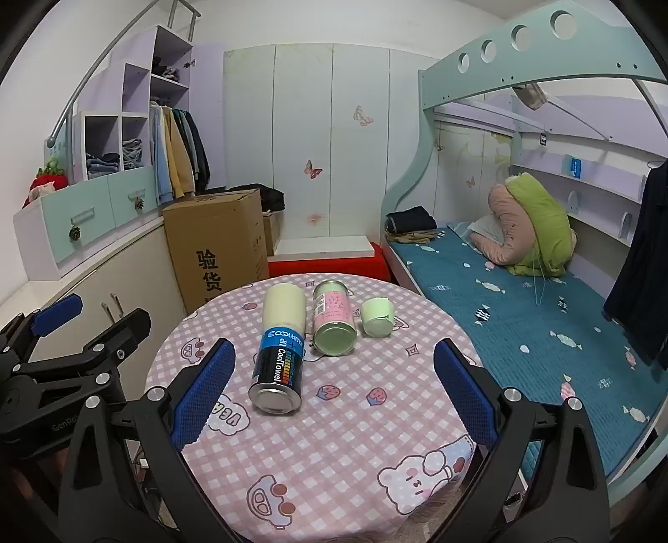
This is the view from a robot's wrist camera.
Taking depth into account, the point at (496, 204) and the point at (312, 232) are 1294 mm apart.
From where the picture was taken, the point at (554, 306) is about 893 mm away.
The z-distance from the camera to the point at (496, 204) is 1361 mm.
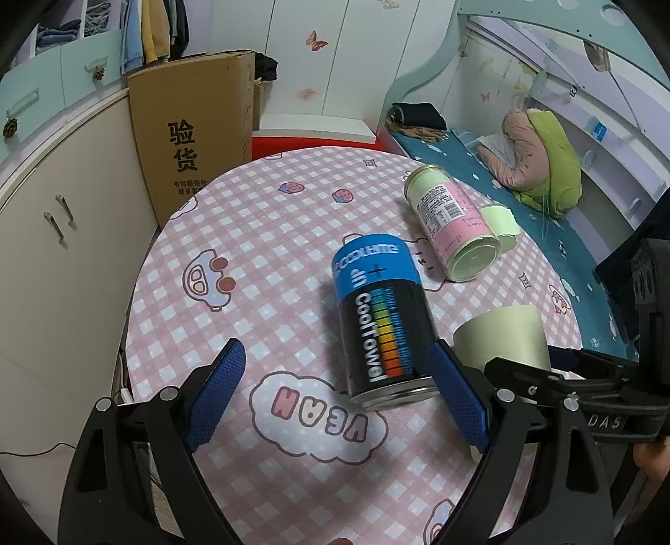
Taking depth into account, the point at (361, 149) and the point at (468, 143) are 1472 mm apart.
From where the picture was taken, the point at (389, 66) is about 1167 mm away.
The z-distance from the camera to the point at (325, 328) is 202 mm.
